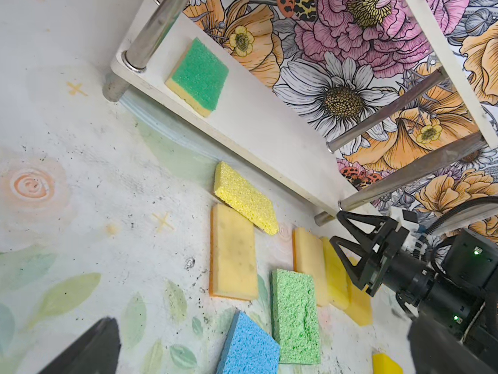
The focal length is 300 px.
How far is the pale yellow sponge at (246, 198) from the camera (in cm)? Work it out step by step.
Real span ≈ 12.3 cm
Edges: (215, 174), (277, 223)
Apparent span = √((277 - 215)² + (223 - 174)²) = 79 px
Depth = focal length × real span / apparent span = 300 × 12.3 / 79 = 46.7 cm
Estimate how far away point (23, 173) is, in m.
0.286
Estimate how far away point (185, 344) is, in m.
0.327
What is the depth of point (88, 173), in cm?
33.3
